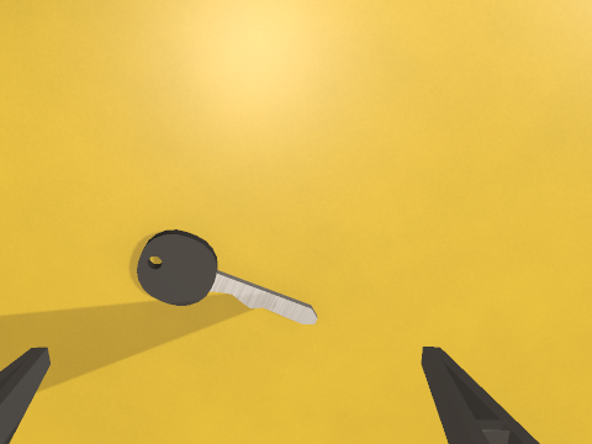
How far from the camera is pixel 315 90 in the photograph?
0.14 metres

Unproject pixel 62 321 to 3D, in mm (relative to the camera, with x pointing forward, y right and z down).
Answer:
(159, -69, 30)

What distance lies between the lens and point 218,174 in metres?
0.14

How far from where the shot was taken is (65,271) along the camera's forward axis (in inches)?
6.03

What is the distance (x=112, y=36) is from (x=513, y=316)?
0.14 metres

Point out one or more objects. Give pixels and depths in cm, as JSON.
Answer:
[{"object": "key", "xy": [201, 276], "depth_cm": 15.3}]

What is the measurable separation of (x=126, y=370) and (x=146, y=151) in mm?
71

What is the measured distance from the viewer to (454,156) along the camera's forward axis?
0.485 feet

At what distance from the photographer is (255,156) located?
14.4 cm

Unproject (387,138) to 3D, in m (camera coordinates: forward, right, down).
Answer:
(0.145, 0.024, -0.022)

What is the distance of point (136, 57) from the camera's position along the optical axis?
133mm

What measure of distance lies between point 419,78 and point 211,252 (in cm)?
7.1

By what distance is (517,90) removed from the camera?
0.467ft

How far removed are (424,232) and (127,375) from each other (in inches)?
3.92

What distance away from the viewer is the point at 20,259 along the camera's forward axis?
151 millimetres
